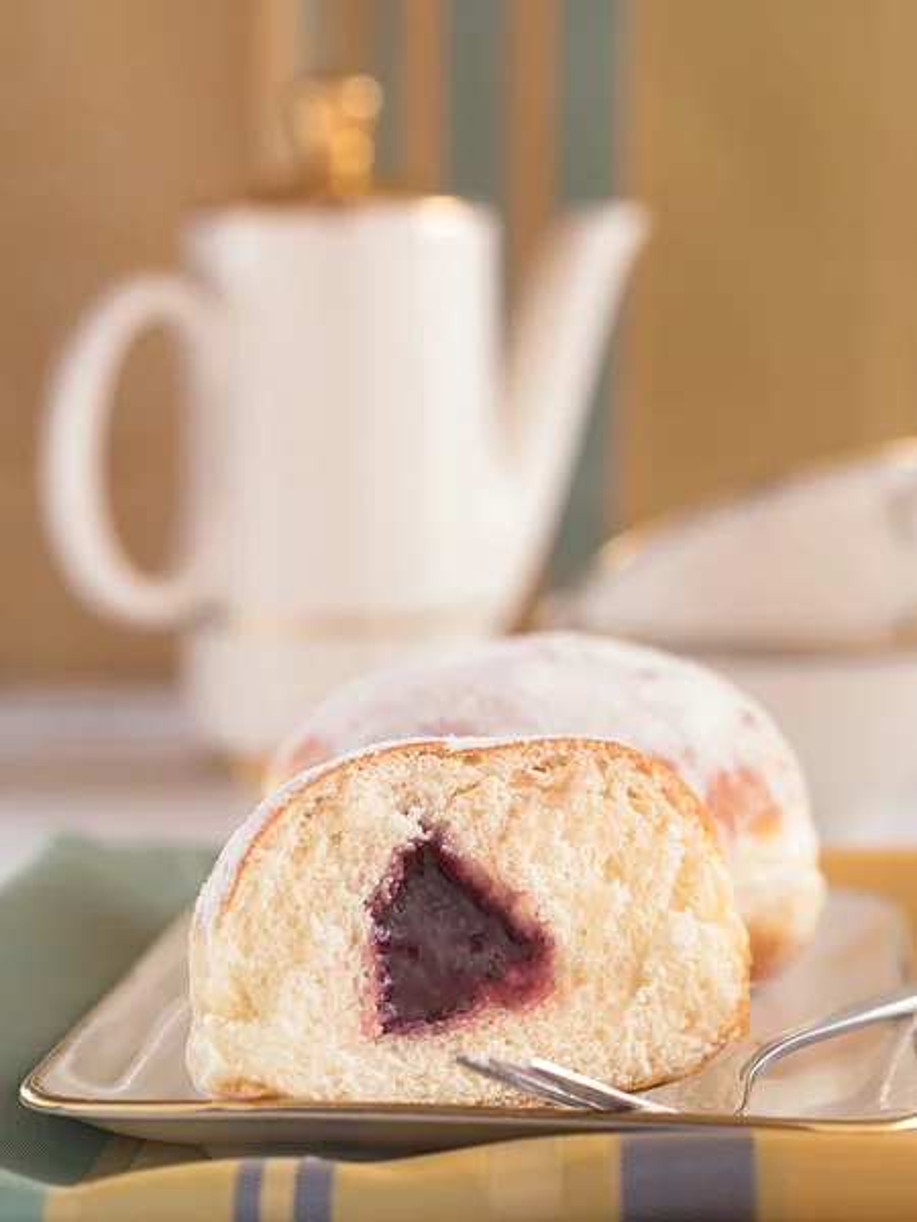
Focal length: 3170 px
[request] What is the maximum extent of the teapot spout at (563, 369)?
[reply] 13.7 centimetres
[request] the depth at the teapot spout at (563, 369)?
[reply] 103.6 centimetres
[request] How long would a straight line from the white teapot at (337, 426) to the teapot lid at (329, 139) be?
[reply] 9.3 centimetres
